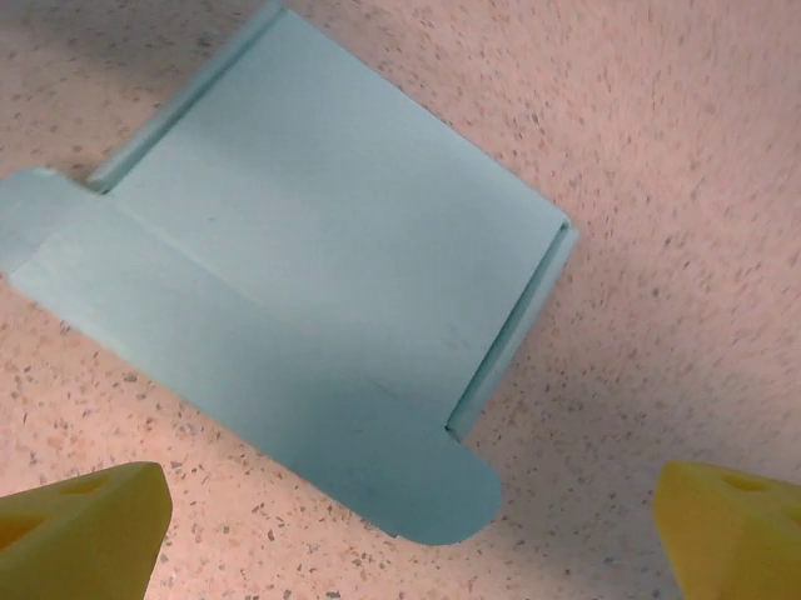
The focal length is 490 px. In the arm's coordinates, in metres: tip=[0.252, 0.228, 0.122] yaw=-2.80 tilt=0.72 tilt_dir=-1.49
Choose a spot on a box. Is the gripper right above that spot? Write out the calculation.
Box: at (326, 275)
Going straight down, the gripper lands at: (359, 457)
Gap right in the picture ≈ -0.013 m
Gap up in the picture ≈ 0.062 m
Picture right, in the arm's axes = (cos(yaw), sin(yaw)) = (cos(-2.80), sin(-2.80)) = (-0.942, -0.335)
Picture up, in the arm's axes = (-sin(yaw), cos(yaw)) = (0.335, -0.942)
Move = gap right * picture right + gap up * picture up = -0.013 * (-0.942, -0.335) + 0.062 * (0.335, -0.942) = (0.033, -0.054) m
Goal = tip + move = (0.252, 0.228) + (0.033, -0.054) = (0.285, 0.174) m
Distance to move = sqrt(0.033^2 + (-0.054)^2) = 0.063 m
Lined up (within 0.02 m)? 0.063 >= 0.02, so no
